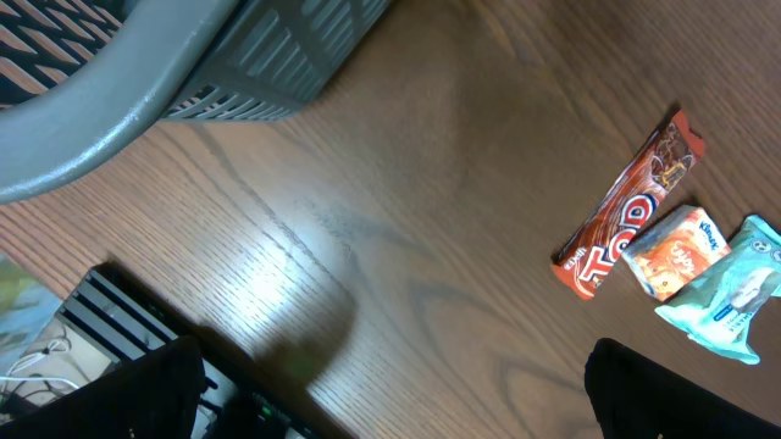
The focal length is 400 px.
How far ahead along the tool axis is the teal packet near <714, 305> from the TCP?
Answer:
20.0cm.
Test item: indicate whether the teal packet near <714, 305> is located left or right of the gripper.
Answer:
Right.
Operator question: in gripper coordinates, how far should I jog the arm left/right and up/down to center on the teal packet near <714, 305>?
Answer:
Right 27.6cm and down 14.1cm.
